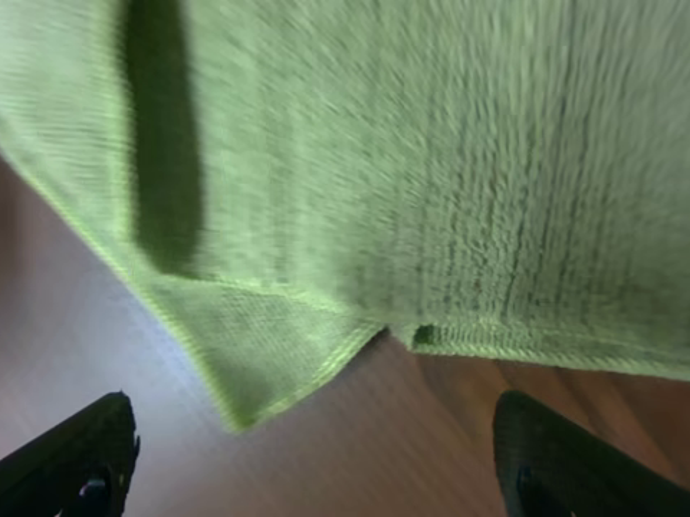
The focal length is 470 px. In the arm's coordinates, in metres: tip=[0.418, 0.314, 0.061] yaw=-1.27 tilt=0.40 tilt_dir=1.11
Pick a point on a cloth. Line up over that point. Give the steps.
Cloth: pixel (453, 171)
Where the gripper would land: (365, 331)
Offset right in the picture ≈ 0.026 m
Offset up in the picture ≈ 0.054 m
Picture right, in the arm's axes = (cos(yaw), sin(yaw)) = (cos(-1.27), sin(-1.27)) = (0.296, -0.955)
Picture up, in the arm's axes = (-sin(yaw), cos(yaw)) = (0.955, 0.296)
Move = offset right × picture right + offset up × picture up = 0.026 × (0.296, -0.955) + 0.054 × (0.955, 0.296) = (0.059, -0.009) m
New position = tip + move = (0.418, 0.314) + (0.059, -0.009) = (0.477, 0.305) m
Distance to move = √(0.059² + (-0.009)²) = 0.060 m
Already lined up (within 0.02 m)? 0.060 ≥ 0.02, so no
